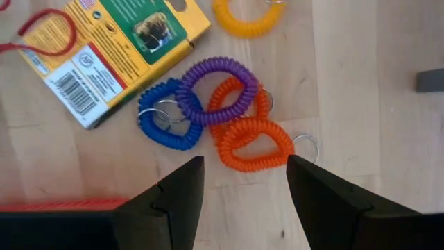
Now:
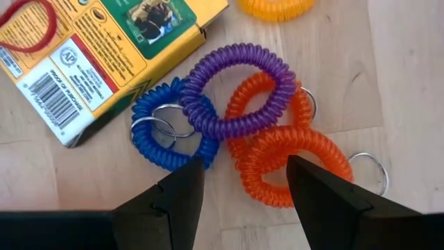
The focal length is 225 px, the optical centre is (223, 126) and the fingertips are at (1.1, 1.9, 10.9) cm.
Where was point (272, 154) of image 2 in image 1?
[240, 136]
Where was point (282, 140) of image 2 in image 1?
[247, 127]
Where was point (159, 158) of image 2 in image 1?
[159, 138]
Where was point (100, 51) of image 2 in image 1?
[112, 56]
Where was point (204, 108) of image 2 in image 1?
[192, 102]
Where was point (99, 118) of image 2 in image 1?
[112, 108]
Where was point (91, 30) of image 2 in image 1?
[104, 39]
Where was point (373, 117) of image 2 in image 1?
[313, 110]
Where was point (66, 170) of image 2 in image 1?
[85, 146]
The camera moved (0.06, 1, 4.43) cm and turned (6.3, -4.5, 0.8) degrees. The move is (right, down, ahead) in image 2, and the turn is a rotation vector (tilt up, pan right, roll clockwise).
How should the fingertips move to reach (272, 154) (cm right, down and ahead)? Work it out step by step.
Match in image 1: (240, 136)
Lens distortion: small
Without the rotation = (240, 136) rotated by (-6.3, 4.5, -0.8) degrees = (259, 161)
Shift in x = 259 - 272 = -13 px
Pixels from centre = 259 - 223 = 36 px
Depth = (focal length * move right - pixels from centre * move ahead) / shift = (225 * 0.06 - 36 * 4.43) / (-13) = (13.5 - 159.48) / (-13) = -145.98 / (-13) = 11.2 cm
Right of the camera = (x - centre x) * depth / focal length = (272 - 223) * 11.2 / 225 = 2.4 cm
Down from the camera = (y - centre y) * depth / focal length = (154 - 126) * 11.2 / 225 = 1.4 cm
From the fingertips = (right, down, depth) - fingertips = (2.4, 1.4, 11.2) - (1.1, 1.9, 10.9) = (1.3, -0.5, 0.3) cm
Between the fingers? yes
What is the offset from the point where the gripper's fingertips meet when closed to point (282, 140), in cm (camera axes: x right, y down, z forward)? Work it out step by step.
Match in image 1: (247, 127)
Lens distortion: small
Without the rotation = (247, 127) rotated by (-6.3, 4.5, -0.8) degrees = (265, 152)
Shift in x = 265 - 282 = -17 px
Pixels from centre = 265 - 223 = 42 px
Depth = (focal length * move right - pixels from centre * move ahead) / shift = (225 * 0.06 - 42 * 4.43) / (-17) = (13.5 - 186.06) / (-17) = -172.56 / (-17) = 10.2 cm
Right of the camera = (x - centre x) * depth / focal length = (282 - 223) * 10.2 / 225 = 2.7 cm
Down from the camera = (y - centre y) * depth / focal length = (140 - 126) * 10.2 / 225 = 0.6 cm
From the fingertips = (right, down, depth) - fingertips = (2.7, 0.6, 10.2) - (1.1, 1.9, 10.9) = (1.6, -1.3, -0.7) cm
Between the fingers? maybe
